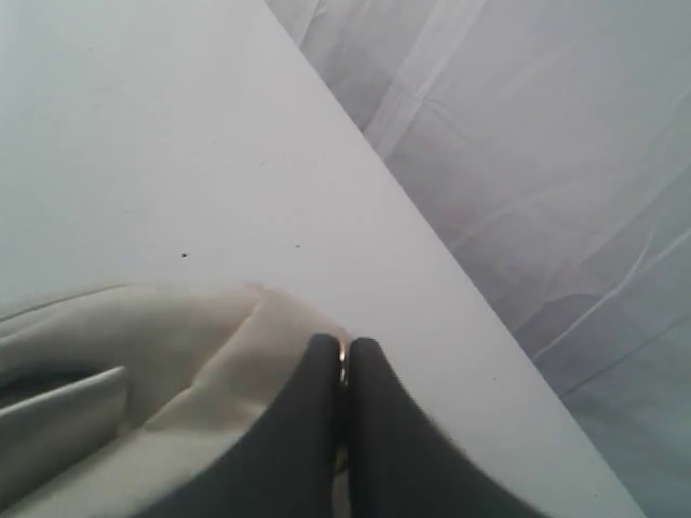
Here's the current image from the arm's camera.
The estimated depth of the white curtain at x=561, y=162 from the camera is 0.54 meters.
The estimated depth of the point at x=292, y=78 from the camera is 0.69 meters.
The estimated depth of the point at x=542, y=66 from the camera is 0.54 meters.
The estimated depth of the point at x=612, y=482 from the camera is 0.45 meters.
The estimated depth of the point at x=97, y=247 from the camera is 0.37 meters.
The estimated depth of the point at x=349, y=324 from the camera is 0.43 meters.
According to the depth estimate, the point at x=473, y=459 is 0.40 meters from the camera.
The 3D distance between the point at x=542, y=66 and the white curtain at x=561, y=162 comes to 0.10 meters.
